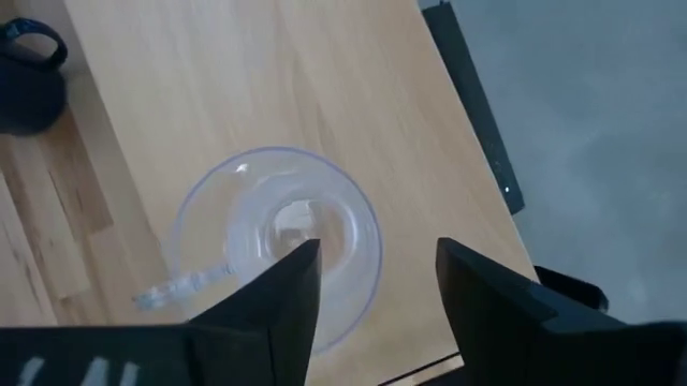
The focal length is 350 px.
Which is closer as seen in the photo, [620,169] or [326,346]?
[326,346]

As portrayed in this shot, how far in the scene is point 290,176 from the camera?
20.4 cm

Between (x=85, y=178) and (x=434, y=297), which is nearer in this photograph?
(x=434, y=297)

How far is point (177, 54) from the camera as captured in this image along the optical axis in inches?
8.22

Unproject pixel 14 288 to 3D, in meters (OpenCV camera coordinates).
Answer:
(-0.341, 0.097, 0.350)

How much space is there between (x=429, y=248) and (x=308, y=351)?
12.6 cm

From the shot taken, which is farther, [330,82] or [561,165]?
[561,165]

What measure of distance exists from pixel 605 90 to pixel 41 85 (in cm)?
145.5

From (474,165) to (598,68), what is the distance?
1.306 m

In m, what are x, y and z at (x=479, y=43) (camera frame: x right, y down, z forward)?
(0.435, -0.506, 1.166)

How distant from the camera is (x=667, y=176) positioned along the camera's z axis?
1155mm

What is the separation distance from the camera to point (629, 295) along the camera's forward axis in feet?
3.703

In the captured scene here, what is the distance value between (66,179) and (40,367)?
41.6cm

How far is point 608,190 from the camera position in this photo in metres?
1.148

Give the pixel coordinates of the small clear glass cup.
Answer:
(280,241)

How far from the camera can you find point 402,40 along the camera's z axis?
20.9cm

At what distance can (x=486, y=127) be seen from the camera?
0.714 metres

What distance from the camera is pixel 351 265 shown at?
202 mm
